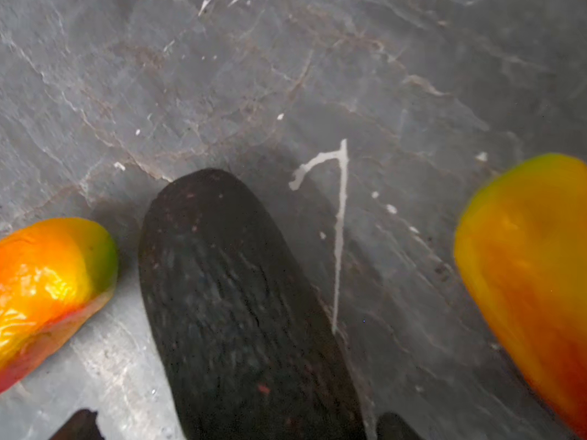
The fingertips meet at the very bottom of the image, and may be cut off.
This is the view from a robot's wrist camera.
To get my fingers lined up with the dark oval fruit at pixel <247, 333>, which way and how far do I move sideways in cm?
0.1 cm left
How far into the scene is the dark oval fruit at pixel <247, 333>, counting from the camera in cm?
8.4 cm
